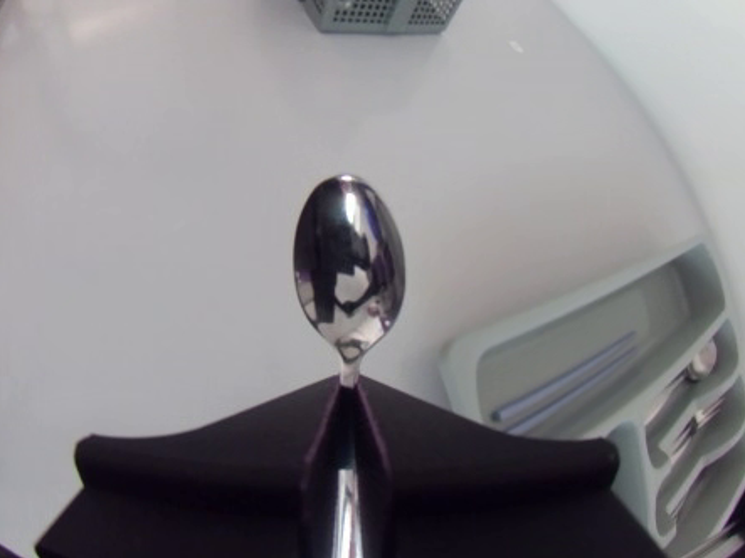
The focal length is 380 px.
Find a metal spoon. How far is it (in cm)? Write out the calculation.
Location: (347, 242)
Edges: (295, 280), (404, 280)
Size in pixels = 404 − 295 = 109 px
Actual size ≈ 2.6 cm
Distance = focal length × actual size ÷ size in pixels = 380 × 2.6 ÷ 109 = 9.1 cm
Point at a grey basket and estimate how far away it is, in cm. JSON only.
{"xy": [340, 15], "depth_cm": 27.5}
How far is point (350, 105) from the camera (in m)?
0.26
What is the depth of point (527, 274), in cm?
25.4
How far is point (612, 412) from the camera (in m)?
0.19
